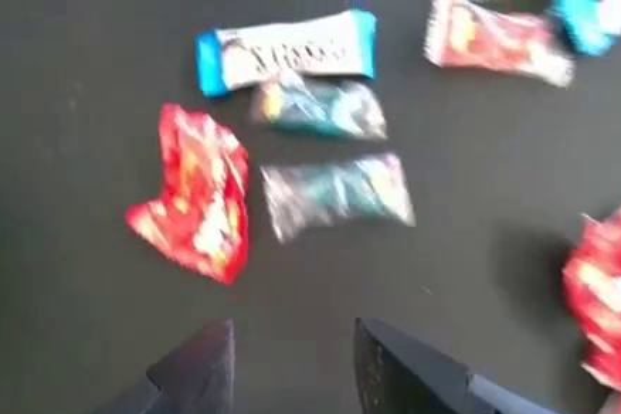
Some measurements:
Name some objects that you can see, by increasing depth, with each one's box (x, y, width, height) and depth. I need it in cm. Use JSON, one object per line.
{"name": "red candy wrapper", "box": [425, 0, 149, 86], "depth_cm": 23.5}
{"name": "green wrapped candy", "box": [252, 71, 135, 68], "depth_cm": 24.0}
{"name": "red candy wrapper", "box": [126, 105, 122, 179], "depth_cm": 24.1}
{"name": "blue candy wrapper", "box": [196, 10, 180, 86], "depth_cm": 24.3}
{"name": "green wrapped candy", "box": [261, 153, 153, 89], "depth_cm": 24.6}

